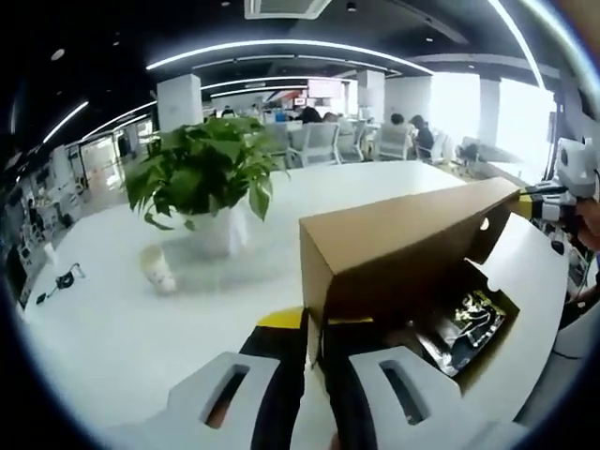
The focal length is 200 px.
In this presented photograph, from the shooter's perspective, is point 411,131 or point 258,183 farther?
point 411,131

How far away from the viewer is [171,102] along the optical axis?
337.4 centimetres

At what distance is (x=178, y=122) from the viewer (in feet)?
12.155

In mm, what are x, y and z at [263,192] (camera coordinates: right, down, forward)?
(-74, -43, 322)

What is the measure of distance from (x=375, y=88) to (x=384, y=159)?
3801mm

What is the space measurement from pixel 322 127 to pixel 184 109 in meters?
3.951

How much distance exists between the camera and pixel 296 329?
0.267ft

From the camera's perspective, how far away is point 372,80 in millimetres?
4880

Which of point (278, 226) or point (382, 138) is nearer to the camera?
point (278, 226)

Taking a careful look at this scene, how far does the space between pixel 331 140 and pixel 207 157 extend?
2123 millimetres

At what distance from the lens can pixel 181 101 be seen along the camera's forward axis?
11.485 feet

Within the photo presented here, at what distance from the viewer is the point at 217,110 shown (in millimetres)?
5053

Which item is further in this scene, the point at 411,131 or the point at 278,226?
the point at 411,131

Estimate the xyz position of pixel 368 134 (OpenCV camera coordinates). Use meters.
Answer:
(1.215, -1.685, 3.627)

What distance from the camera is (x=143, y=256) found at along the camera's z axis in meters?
0.302

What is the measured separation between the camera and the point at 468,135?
3333mm

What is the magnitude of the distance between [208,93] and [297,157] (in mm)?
4924
